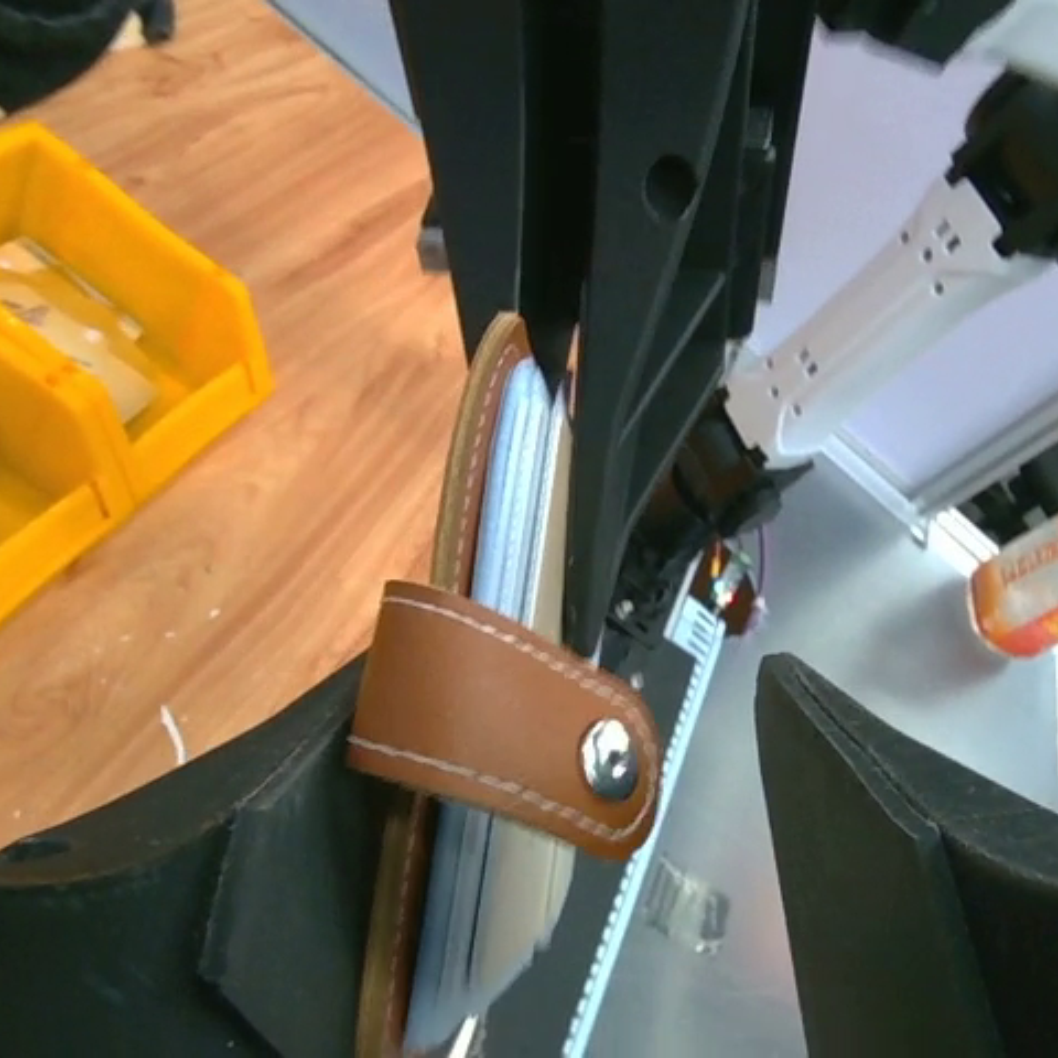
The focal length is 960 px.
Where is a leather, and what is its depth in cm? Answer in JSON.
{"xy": [486, 699], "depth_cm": 11.1}
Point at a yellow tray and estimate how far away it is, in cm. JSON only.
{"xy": [12, 186], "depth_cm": 50.7}
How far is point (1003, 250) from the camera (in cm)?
45.8
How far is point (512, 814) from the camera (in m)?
0.111
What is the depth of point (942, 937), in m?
0.068
